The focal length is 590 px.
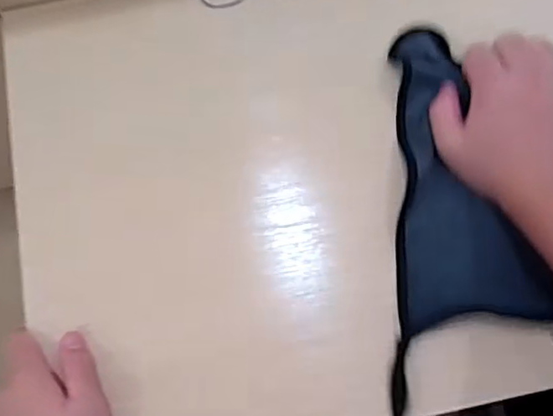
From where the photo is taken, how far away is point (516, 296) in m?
0.423

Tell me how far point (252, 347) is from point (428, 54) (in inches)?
11.13

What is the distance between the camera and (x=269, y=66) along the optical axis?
0.521 meters

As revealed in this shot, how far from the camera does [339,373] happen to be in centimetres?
50.6

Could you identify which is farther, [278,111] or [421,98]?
[278,111]

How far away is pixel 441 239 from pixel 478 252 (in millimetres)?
28

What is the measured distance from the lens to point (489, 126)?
41.8 centimetres

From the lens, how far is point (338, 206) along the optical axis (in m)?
0.529

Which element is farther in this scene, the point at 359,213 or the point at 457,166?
the point at 359,213

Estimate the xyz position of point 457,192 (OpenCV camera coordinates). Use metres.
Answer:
(0.138, -0.012, 0.447)

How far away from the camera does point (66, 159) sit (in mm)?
485

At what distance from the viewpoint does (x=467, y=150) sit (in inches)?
17.03

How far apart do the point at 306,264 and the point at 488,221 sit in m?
0.160

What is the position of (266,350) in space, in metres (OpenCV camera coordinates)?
(-0.008, 0.119, 0.509)

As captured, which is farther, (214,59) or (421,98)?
(214,59)

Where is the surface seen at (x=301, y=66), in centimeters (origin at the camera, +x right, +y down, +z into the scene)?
(2.2, -12.7, 52.3)

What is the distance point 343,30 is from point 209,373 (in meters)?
0.315

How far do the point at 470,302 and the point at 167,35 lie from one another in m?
0.327

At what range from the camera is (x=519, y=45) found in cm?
43.4

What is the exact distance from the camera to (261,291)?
1.698 feet

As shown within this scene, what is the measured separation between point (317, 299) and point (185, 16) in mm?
273
